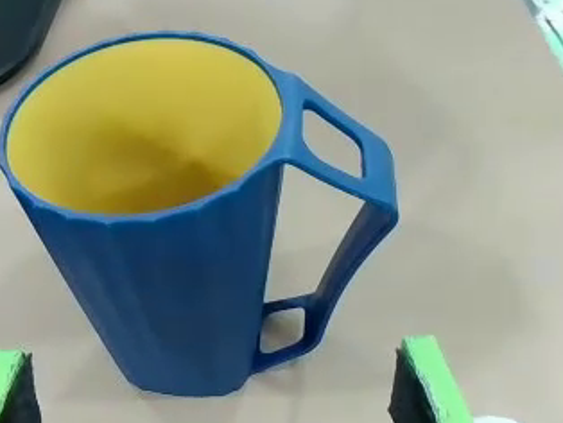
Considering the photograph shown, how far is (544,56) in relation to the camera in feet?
1.254

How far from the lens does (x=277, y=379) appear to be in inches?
9.50

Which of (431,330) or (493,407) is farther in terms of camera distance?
(431,330)

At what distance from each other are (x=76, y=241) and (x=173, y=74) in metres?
0.069

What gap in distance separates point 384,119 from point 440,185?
0.172 ft

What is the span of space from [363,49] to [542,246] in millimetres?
166

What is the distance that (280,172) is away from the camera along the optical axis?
162mm

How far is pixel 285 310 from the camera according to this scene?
0.262 m

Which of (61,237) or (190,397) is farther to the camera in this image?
(190,397)

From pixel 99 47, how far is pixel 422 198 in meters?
0.172

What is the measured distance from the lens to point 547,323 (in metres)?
0.255

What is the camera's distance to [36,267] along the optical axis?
0.275 meters

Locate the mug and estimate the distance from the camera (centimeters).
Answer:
[153, 226], 14.4 centimeters

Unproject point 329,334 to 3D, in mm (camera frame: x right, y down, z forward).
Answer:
(19, 48, 254)

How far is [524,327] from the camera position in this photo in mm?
254

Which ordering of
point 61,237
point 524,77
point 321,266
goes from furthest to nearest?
point 524,77
point 321,266
point 61,237

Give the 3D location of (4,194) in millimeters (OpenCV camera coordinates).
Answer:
(-138, -8, 305)

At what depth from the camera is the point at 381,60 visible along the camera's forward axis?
0.374 meters
